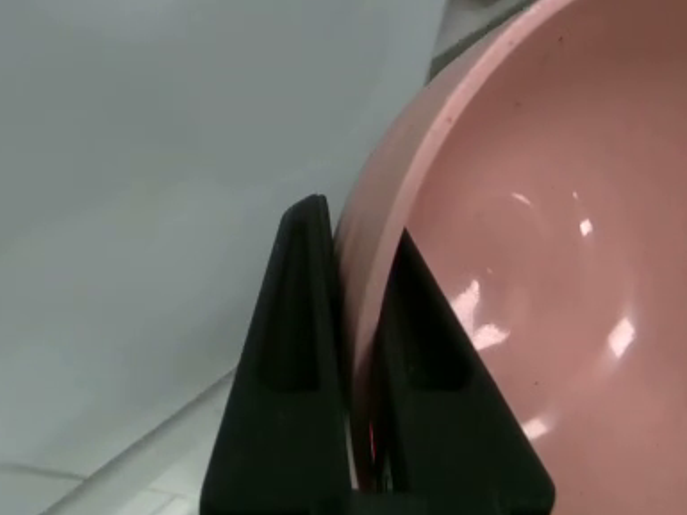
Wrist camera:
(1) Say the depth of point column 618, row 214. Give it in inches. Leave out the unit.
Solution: 6.6
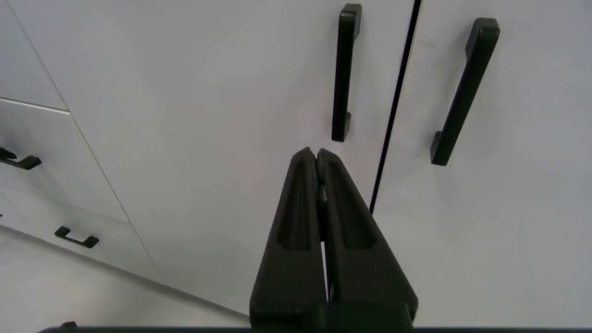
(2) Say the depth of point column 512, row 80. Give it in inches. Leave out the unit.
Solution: 7.0
